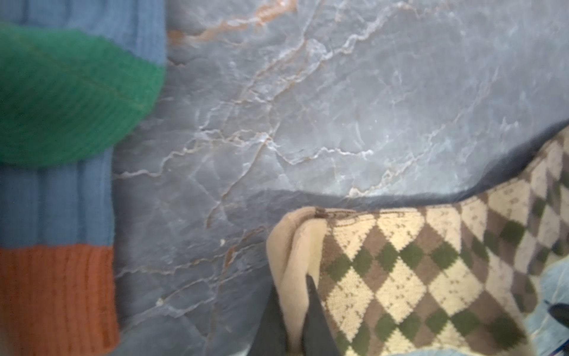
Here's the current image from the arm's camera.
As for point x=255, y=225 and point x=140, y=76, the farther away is point x=255, y=225.
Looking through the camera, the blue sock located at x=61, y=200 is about 69 millimetres away.
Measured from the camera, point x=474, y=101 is 128 millimetres away.
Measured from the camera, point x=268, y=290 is 99 millimetres away.
